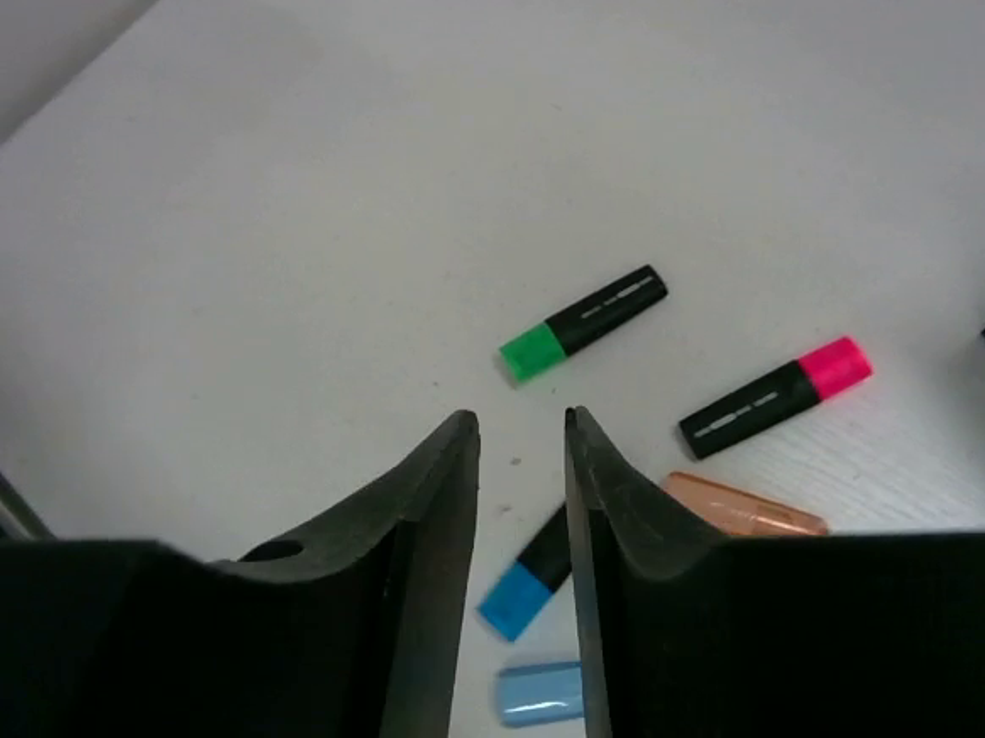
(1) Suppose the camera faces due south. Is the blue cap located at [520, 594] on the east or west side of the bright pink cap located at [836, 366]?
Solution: east
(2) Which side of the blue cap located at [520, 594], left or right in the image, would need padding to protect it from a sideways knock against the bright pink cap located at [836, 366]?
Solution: right
